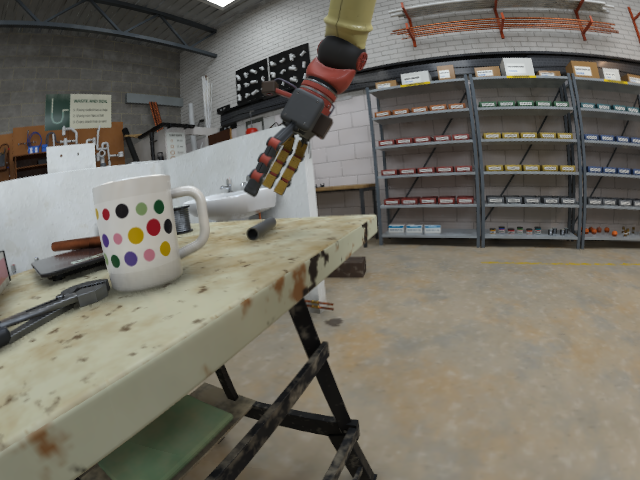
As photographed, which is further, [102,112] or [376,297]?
[102,112]

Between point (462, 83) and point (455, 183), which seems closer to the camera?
point (462, 83)

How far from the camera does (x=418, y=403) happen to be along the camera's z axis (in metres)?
0.990

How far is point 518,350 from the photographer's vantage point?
1160 millimetres

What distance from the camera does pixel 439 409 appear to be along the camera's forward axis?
932 millimetres

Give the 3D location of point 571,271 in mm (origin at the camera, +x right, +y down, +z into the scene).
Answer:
(2207, 276, 1911)

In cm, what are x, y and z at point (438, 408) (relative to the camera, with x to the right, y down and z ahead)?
(45.4, 64.6, 93.8)

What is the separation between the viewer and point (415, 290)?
6.953ft

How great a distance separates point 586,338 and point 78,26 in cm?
612.1

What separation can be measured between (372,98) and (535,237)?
8.943 ft

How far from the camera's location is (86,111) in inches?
144.07

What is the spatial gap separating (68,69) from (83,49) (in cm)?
51.9

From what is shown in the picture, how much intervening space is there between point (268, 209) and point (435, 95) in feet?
9.119

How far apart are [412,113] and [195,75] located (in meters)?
4.695

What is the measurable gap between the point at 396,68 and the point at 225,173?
9.202 ft

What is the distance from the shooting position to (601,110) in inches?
76.01

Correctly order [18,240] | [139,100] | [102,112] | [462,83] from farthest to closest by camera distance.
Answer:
[139,100] > [102,112] > [462,83] > [18,240]

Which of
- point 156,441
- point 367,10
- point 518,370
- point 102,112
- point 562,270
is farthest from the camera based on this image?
point 102,112

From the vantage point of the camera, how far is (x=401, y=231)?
3.554 meters

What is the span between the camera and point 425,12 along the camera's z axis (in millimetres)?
2858

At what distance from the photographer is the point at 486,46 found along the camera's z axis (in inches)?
107.79

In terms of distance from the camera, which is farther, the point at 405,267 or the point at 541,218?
the point at 541,218

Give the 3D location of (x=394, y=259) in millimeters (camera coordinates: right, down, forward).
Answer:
(771, 202, 2978)
